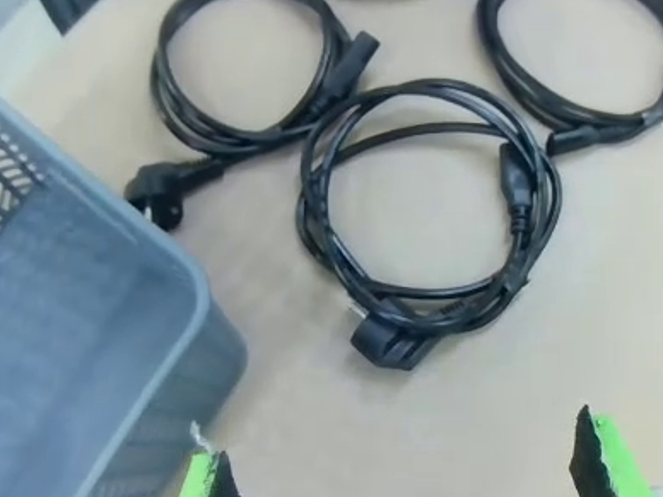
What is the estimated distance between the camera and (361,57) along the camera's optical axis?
38.8 centimetres

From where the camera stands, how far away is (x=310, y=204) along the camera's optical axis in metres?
0.375

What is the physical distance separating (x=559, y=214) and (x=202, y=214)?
0.226 m

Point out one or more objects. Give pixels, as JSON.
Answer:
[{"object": "cables", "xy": [424, 212]}]

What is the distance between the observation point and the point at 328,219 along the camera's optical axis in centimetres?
37.8

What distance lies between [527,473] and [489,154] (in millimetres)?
201

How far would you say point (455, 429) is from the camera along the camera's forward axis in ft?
1.104

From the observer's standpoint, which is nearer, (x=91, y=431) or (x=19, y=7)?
(x=91, y=431)

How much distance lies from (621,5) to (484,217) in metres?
0.220

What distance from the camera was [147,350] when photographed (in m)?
0.363

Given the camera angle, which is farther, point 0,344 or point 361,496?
point 0,344

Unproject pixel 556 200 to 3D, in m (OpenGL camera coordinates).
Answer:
(0.135, 0.030, -0.358)

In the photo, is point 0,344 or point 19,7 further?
point 19,7

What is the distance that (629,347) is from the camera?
1.121 ft

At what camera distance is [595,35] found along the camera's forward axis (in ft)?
1.361

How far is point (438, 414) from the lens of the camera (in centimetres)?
34.0

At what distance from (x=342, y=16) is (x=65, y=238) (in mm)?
247

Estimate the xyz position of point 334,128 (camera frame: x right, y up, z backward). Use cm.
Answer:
(0.1, 7.8, -40.2)
